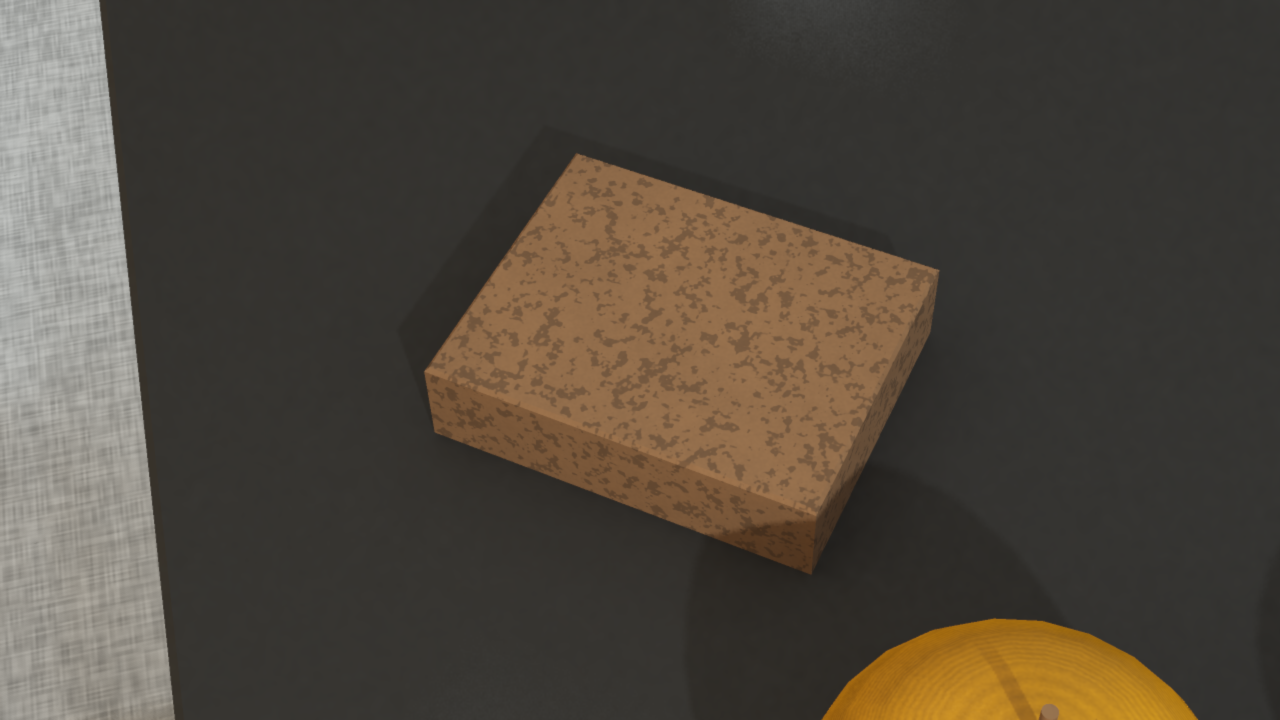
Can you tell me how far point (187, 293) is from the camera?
1.397 ft

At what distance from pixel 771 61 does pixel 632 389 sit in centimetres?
12.7

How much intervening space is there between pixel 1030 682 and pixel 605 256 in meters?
0.150

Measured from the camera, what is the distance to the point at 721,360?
0.382 metres

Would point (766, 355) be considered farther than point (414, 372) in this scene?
No

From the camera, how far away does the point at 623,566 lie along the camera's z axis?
37.7 centimetres

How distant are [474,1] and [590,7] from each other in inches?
1.18

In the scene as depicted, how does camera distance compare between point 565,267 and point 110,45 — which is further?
point 110,45

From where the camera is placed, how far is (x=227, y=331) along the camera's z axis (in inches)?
16.47

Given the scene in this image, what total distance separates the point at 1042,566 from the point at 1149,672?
7.8cm

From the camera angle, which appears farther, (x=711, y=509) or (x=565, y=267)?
(x=565, y=267)

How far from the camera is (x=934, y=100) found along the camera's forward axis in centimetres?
46.0

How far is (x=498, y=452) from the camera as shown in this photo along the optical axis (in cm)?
39.3

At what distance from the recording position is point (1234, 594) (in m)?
0.370

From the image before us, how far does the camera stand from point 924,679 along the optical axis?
0.290 m

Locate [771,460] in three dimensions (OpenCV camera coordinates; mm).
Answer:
(25, 19, 366)

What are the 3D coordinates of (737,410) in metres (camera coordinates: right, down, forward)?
(0.019, 0.010, 0.374)
